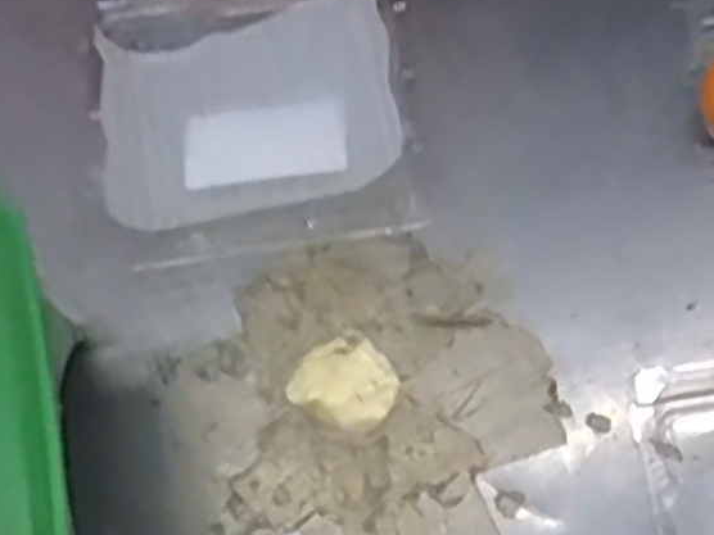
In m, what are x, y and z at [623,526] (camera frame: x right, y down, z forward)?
(0.141, 0.139, 0.506)

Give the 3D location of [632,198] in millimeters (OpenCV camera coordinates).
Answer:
(172, -45, 609)

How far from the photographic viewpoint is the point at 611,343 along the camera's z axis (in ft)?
1.868

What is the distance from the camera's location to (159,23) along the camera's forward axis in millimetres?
747

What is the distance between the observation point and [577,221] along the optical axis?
2.016 ft

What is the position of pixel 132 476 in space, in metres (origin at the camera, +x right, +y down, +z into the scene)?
(-0.118, 0.119, 0.592)

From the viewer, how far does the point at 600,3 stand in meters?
0.678

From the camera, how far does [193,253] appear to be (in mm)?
628

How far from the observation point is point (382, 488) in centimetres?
55.5

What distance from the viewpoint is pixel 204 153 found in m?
0.693

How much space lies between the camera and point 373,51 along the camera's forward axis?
0.681m

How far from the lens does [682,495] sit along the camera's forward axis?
504mm

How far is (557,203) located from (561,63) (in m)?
0.106
